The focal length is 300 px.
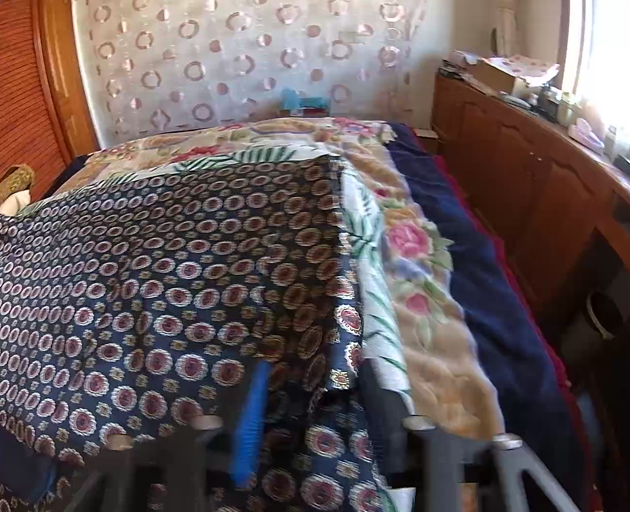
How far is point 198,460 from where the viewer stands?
0.06 m

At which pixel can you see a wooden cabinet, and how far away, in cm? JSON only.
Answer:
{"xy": [532, 179], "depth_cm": 102.7}

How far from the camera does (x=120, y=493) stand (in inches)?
1.68

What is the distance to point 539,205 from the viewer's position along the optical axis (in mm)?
1005

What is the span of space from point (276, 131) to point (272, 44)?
92.8 centimetres

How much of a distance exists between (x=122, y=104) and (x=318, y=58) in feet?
4.66

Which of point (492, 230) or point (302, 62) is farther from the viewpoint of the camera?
point (302, 62)

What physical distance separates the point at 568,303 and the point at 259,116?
2.06 m

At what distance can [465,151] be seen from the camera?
154.1 cm

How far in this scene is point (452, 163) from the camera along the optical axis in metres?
1.71

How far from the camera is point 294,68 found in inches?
68.29

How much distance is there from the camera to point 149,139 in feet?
4.30

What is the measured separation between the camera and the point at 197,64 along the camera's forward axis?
64.27 inches

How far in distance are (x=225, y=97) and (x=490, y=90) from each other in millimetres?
1611

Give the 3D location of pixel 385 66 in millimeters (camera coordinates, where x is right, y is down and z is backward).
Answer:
(458, -1258, -1695)

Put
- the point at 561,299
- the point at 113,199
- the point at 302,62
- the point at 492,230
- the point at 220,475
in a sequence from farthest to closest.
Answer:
the point at 302,62, the point at 492,230, the point at 561,299, the point at 113,199, the point at 220,475

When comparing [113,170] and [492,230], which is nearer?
[113,170]

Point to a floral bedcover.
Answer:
[411,252]

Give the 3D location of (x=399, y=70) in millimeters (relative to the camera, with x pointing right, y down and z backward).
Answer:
(551, -1250, -1711)

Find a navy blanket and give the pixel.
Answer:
(484, 276)
